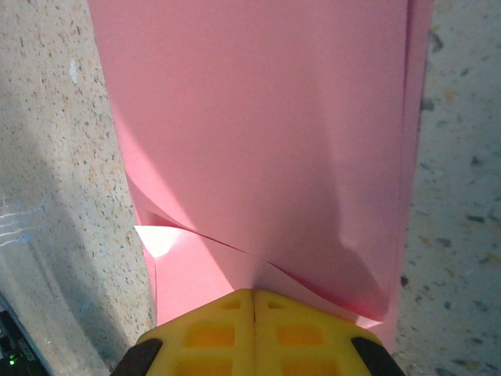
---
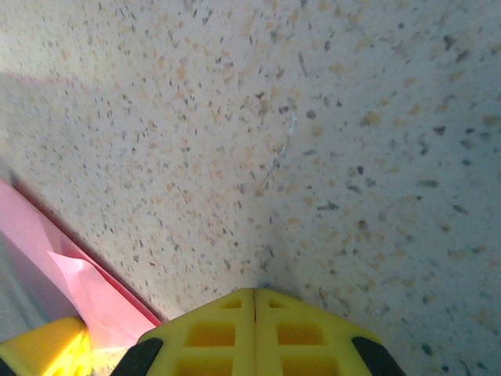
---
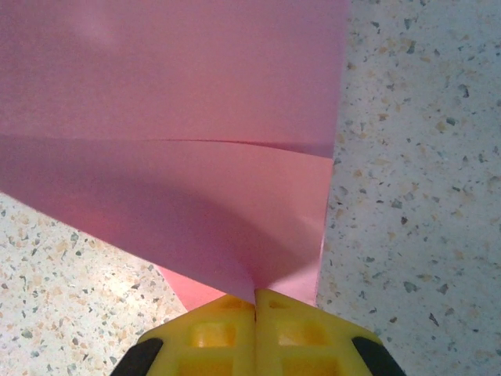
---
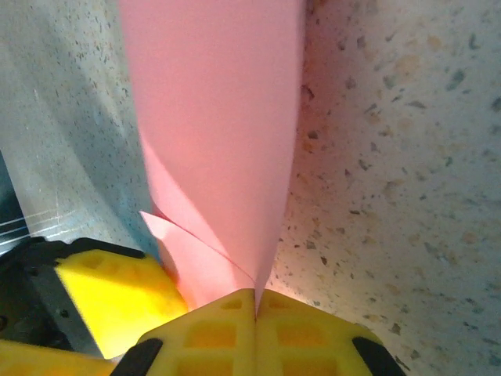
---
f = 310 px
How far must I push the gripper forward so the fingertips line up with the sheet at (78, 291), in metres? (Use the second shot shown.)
0.066 m
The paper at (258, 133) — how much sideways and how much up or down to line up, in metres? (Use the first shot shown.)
right: 0.000 m / up: 0.050 m
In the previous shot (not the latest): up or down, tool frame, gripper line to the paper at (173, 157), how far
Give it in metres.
up: 0.037 m
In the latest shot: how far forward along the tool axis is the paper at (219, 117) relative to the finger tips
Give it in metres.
0.028 m
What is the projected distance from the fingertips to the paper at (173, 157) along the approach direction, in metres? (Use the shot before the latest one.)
0.030 m
